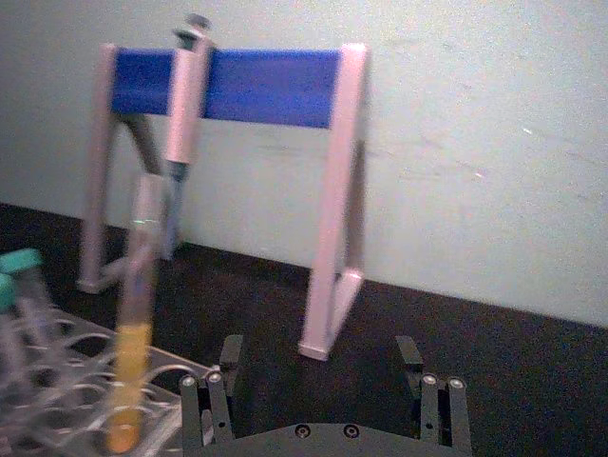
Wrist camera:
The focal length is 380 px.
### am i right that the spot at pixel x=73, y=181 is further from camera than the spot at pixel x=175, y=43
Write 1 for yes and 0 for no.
1

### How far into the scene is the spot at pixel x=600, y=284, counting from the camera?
About 0.406 meters from the camera.

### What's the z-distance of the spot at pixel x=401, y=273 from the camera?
0.479 meters.

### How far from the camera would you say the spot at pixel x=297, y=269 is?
Roughly 0.507 meters from the viewpoint.

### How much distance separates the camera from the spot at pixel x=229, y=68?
The camera is 0.355 meters from the spot at pixel x=229, y=68.

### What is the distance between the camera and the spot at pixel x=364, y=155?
Estimated at 0.375 meters.

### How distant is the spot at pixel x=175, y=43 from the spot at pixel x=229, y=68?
Somewhere around 0.186 meters.

